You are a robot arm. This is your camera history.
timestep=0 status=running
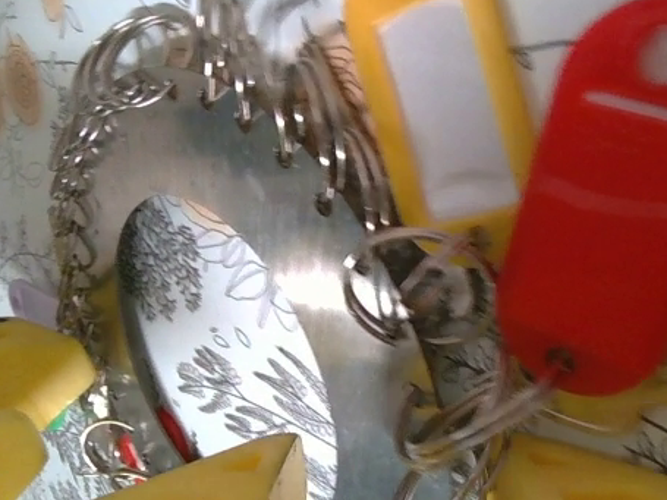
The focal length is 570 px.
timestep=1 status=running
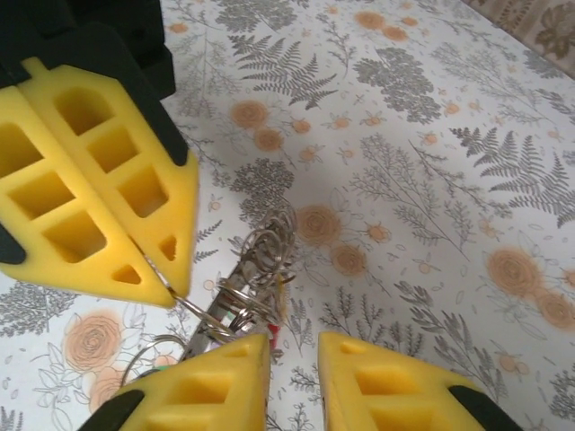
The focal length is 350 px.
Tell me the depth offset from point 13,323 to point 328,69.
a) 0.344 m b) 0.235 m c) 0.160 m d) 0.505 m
c
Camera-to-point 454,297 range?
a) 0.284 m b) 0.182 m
a
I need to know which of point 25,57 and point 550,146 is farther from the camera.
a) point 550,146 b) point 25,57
a
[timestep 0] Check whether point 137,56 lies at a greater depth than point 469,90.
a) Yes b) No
a
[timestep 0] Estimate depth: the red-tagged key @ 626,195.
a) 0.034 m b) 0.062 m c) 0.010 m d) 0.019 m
b
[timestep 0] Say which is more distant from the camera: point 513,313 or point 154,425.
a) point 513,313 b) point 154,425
b
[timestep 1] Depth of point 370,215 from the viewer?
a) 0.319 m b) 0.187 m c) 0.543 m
a
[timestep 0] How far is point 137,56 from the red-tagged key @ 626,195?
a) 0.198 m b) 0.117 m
b
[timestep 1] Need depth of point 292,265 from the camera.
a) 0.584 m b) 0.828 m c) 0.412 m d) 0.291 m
d
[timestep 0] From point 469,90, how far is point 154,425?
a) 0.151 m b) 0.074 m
a
